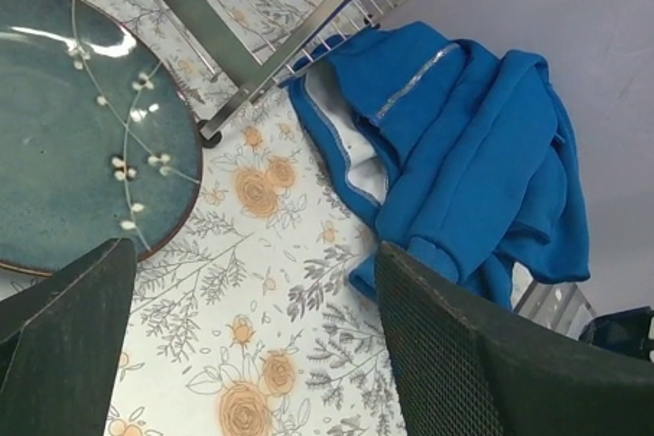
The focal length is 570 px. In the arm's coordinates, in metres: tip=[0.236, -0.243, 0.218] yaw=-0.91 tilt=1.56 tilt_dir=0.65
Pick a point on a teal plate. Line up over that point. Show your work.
Teal plate: at (22, 126)
Spot straight below the gripper: (9, 426)
Gap right in the picture ≈ -0.043 m (as if seen from straight overhead; perspective puts the point's pixel right of the landing spot)
Gap up in the picture ≈ 0.164 m
Picture right, in the arm's axes = (cos(yaw), sin(yaw)) = (cos(-0.91), sin(-0.91)) = (0.614, -0.790)
Picture up, in the arm's axes = (-sin(yaw), cos(yaw)) = (0.790, 0.614)
Move = gap right × picture right + gap up × picture up = -0.043 × (0.614, -0.790) + 0.164 × (0.790, 0.614) = (0.103, 0.135) m
Target = tip + move = (0.236, -0.243) + (0.103, 0.135) = (0.339, -0.108) m
Distance to move = √(0.103² + 0.135²) = 0.170 m
Lined up before moving (within 0.02 m)? 0.170 ≥ 0.02, so no
